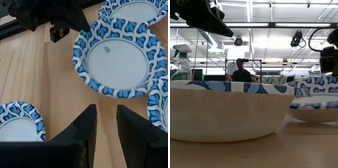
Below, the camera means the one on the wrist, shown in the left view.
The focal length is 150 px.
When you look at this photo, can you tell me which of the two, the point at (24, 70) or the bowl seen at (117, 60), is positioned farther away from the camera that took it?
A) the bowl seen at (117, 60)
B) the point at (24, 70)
B)

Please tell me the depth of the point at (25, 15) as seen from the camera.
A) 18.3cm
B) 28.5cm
B)

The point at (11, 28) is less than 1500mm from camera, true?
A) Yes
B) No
A)

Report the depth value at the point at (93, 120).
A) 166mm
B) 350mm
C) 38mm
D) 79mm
D)

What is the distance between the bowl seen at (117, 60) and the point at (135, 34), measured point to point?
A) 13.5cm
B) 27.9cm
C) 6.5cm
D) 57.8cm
C)

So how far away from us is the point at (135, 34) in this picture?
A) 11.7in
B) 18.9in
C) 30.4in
A)

